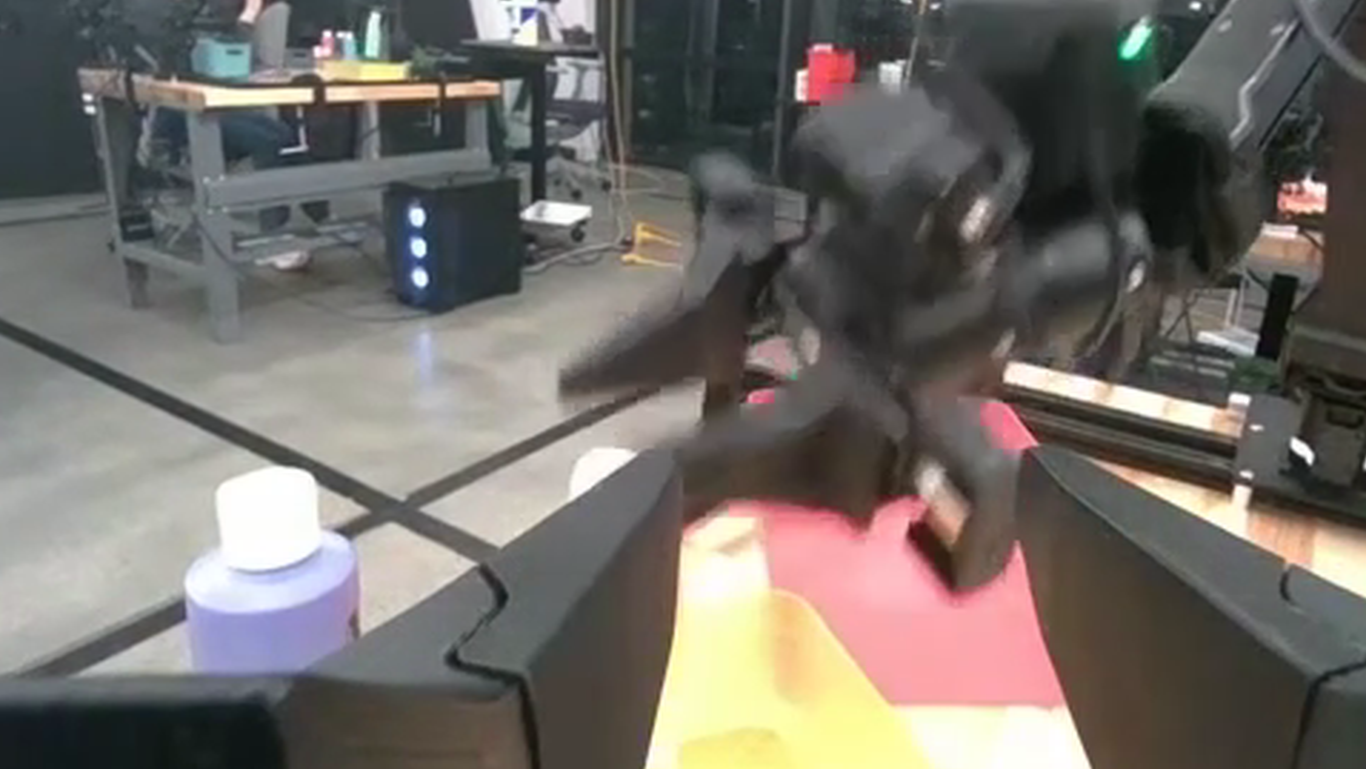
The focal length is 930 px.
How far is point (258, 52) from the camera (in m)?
3.301
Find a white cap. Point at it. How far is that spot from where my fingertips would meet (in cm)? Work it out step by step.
Where the fingertips would meet: at (865, 494), depth: about 11.0 cm
White cap: at (270, 524), depth: about 28.3 cm
Ahead = object depth - fingertip depth = 28.3 - 11.0 = 17.3 cm
Right of the fingertips: about -16.7 cm
Down from the fingertips: about 4.0 cm
Total distance = sqrt(ahead^2 + right^2 + down^2) = sqrt(17.3^2 + (-16.7)^2 + 4.0^2) = 24.4 cm
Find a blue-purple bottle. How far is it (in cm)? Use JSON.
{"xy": [275, 584], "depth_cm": 28.2}
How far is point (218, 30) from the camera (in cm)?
321.3
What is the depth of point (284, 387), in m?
2.891
